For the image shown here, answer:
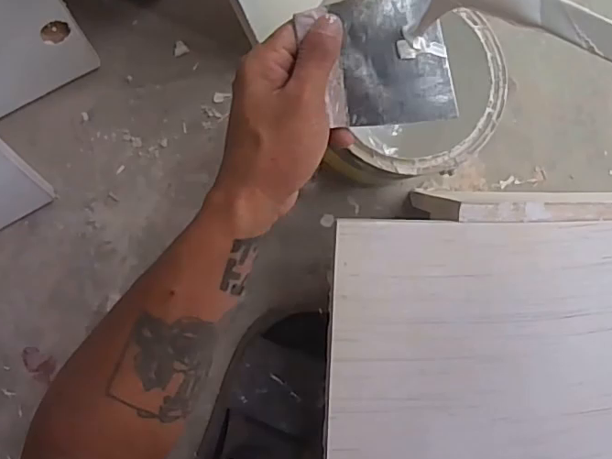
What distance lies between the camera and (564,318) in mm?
480

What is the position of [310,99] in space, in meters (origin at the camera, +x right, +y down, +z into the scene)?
(0.002, -0.076, 0.323)

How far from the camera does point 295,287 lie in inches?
25.06

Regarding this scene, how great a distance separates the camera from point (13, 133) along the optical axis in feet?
1.937

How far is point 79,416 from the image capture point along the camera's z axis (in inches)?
12.30

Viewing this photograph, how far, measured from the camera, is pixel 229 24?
0.621m

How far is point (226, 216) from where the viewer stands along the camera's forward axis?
0.330 meters

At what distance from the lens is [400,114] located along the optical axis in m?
0.368

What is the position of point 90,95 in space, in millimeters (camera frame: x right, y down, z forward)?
(-254, -145, 609)

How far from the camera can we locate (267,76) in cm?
33.4

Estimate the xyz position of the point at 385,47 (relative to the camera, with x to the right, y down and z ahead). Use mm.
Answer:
(52, -119, 356)

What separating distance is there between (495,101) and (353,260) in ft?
0.585

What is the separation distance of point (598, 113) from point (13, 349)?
2.588ft

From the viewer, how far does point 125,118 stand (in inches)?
24.30

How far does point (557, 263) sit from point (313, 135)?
0.282m
